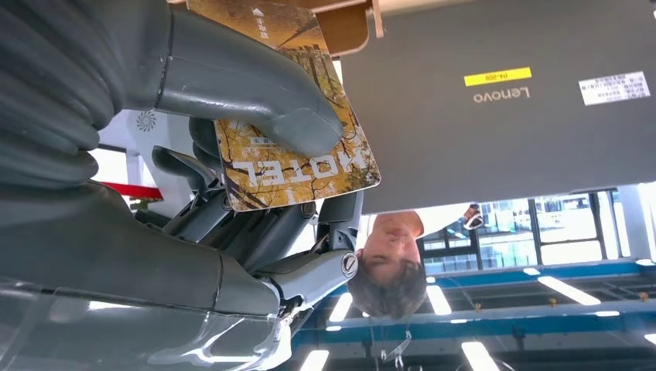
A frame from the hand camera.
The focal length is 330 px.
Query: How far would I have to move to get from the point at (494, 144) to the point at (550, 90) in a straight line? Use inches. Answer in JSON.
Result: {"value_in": 3.4}
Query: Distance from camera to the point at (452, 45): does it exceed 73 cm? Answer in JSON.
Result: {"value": false}
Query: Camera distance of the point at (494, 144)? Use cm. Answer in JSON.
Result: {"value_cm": 36.5}
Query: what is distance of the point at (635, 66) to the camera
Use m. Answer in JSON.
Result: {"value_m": 0.354}
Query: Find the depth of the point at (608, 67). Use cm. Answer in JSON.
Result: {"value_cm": 35.8}
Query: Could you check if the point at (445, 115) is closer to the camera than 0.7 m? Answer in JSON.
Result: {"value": true}
